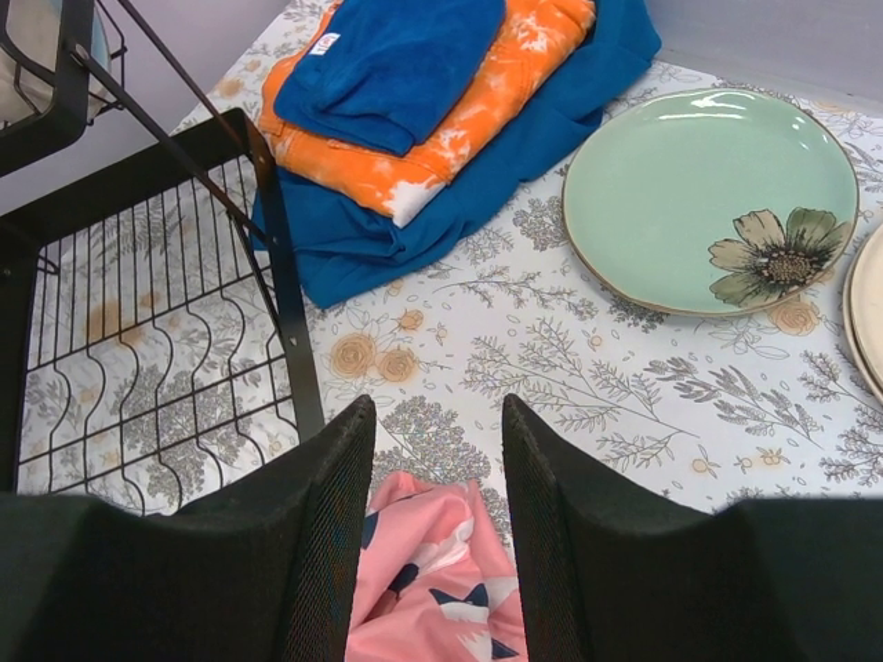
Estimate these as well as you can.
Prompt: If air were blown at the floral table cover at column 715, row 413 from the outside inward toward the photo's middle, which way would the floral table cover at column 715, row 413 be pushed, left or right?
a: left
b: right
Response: a

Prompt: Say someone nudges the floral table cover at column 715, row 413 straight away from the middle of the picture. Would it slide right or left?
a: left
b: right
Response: b

